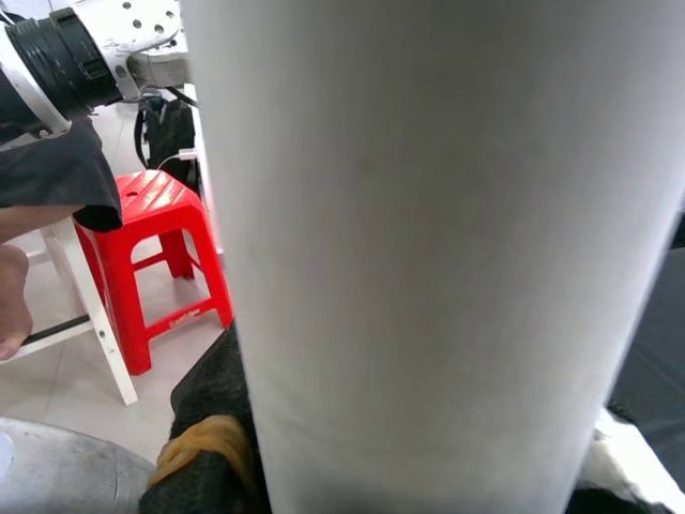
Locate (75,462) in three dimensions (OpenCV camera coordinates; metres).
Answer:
(-0.212, 0.165, 0.341)

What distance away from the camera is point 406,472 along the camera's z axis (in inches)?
2.50

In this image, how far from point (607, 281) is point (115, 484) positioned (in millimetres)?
415

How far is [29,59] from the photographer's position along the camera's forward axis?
0.778 ft

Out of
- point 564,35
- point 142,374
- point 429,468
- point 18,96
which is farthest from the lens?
point 142,374

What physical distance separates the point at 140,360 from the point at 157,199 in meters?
0.392

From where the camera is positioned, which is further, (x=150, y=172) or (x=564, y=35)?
(x=150, y=172)

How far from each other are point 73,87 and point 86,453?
11.12 inches

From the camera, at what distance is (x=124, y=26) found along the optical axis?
0.811 ft

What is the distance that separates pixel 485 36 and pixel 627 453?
0.065 metres

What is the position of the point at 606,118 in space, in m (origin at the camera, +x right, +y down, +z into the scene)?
(0.027, -0.014, 0.045)

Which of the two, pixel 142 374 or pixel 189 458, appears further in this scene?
pixel 142 374

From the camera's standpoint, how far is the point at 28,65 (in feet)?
0.780

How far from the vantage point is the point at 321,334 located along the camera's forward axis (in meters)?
0.056

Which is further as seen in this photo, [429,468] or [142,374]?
[142,374]

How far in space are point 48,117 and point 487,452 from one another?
0.292 meters

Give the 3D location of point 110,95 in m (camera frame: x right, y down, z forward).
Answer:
(-0.142, -0.095, 0.262)

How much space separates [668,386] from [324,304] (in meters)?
0.359

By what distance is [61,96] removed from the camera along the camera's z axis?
0.250 m

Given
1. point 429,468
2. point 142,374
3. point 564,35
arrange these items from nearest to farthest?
1. point 564,35
2. point 429,468
3. point 142,374

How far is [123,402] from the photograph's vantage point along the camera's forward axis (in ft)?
3.290

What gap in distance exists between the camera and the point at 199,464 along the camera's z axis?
0.068 metres

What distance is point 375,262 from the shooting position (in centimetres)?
5.0
